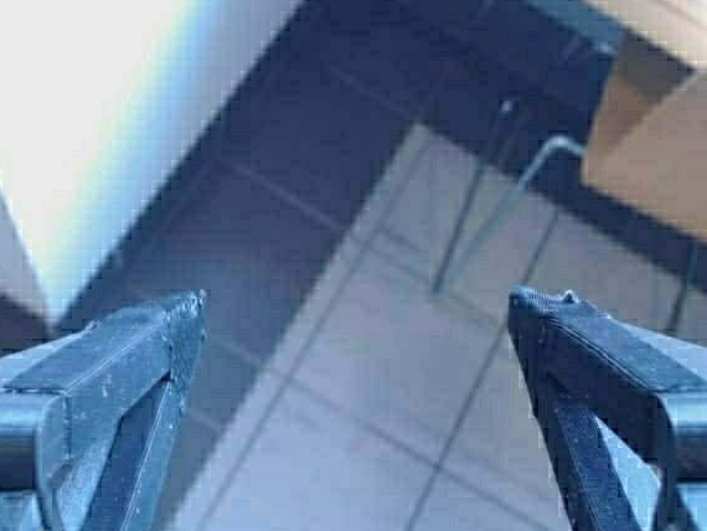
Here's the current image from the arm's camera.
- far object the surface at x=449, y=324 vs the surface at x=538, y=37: The surface at x=538, y=37.
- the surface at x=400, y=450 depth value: 1.28 m.
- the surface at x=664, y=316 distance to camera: 1.44 m.
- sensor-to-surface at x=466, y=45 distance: 1.55 m.
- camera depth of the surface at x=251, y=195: 1.37 m.
